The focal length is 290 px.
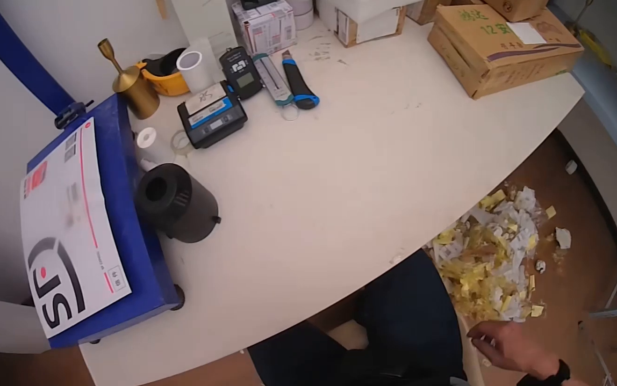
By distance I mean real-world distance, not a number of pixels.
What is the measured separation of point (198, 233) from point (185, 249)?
36mm

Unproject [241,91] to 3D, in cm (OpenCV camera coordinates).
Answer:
(-12.6, -18.6, 50.1)

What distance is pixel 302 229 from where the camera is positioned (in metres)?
0.45

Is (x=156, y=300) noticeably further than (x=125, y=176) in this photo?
No

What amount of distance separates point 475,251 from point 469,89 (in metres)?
0.70

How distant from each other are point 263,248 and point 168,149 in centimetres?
26.2

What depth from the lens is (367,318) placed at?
61.4cm

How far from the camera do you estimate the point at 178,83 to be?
1.614 ft

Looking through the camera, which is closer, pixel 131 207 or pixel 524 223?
pixel 131 207

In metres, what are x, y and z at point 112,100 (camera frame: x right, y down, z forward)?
(-0.370, -0.162, 0.426)

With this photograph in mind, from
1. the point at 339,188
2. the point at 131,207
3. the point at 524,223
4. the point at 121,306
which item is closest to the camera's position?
the point at 121,306

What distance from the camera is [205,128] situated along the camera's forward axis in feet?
1.50

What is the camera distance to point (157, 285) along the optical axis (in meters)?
0.32

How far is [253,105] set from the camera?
52.0cm

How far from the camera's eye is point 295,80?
52.2 centimetres

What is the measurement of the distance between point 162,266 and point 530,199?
1.39m

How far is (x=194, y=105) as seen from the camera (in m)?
0.47

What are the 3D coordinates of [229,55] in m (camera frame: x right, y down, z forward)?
(-0.144, -0.243, 0.458)

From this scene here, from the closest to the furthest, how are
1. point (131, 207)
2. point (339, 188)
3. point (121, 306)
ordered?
1. point (121, 306)
2. point (131, 207)
3. point (339, 188)

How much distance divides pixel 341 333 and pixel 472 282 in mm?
612

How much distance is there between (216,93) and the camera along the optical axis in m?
0.47

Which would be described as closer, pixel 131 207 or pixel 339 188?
pixel 131 207

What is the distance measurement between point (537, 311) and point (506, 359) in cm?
98.5
